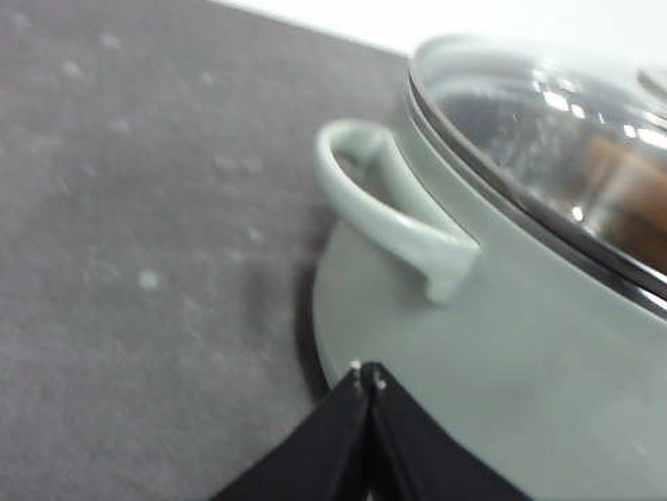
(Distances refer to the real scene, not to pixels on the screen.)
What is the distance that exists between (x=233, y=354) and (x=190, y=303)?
3.7 cm

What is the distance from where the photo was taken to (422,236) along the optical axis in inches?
7.22

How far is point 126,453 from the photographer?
0.774 ft

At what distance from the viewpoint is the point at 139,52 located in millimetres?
520

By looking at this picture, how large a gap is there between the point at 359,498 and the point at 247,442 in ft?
0.498

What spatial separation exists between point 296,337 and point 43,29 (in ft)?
1.144

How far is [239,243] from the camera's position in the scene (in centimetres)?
35.7

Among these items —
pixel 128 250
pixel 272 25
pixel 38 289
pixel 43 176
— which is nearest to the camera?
pixel 38 289

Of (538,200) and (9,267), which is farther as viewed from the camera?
(9,267)

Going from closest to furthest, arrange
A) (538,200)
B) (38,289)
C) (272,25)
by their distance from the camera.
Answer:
(538,200), (38,289), (272,25)

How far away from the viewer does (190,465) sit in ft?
0.784

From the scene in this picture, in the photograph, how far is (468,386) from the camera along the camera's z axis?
20.4 centimetres

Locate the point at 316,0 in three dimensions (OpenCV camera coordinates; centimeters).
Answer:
(-1.8, -28.4, 72.3)

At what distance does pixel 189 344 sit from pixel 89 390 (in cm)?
4.8

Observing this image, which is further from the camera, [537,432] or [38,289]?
[38,289]

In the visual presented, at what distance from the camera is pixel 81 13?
0.547m

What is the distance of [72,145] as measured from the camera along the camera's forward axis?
0.385 metres

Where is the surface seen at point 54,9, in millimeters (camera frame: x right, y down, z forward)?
(-229, -199, 537)

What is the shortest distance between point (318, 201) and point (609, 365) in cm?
27.0

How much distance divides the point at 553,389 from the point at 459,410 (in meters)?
0.036

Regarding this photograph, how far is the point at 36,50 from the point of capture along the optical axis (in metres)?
0.467

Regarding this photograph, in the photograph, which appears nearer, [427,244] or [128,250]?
[427,244]

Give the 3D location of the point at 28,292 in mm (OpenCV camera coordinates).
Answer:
(-132, 18, 283)
